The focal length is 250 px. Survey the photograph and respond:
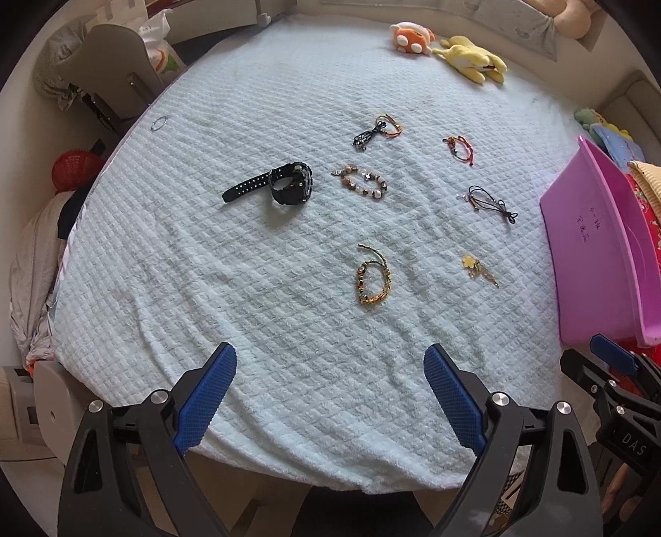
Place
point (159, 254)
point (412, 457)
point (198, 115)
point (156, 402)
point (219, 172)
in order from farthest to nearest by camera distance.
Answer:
point (198, 115), point (219, 172), point (159, 254), point (412, 457), point (156, 402)

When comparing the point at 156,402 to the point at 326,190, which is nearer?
the point at 156,402

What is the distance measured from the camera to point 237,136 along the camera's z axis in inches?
15.66

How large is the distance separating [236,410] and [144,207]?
0.370 metres

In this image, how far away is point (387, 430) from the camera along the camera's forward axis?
0.260m

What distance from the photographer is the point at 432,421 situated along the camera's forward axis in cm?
26.1

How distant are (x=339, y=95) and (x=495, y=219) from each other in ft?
1.295

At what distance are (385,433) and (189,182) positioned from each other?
48.1 centimetres

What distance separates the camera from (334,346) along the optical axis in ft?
0.956

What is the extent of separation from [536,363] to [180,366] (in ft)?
1.692

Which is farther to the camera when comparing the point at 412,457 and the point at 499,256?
the point at 499,256

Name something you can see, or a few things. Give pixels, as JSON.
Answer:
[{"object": "braided bracelet", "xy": [374, 275]}]

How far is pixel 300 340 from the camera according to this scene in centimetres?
29.2

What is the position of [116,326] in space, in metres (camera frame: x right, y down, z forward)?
(-0.336, 0.079, 0.285)

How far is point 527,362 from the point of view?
11.12 inches

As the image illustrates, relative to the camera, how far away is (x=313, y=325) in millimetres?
298

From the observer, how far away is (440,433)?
25.4cm

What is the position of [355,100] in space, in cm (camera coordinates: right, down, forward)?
(5.0, -36.2, 43.0)
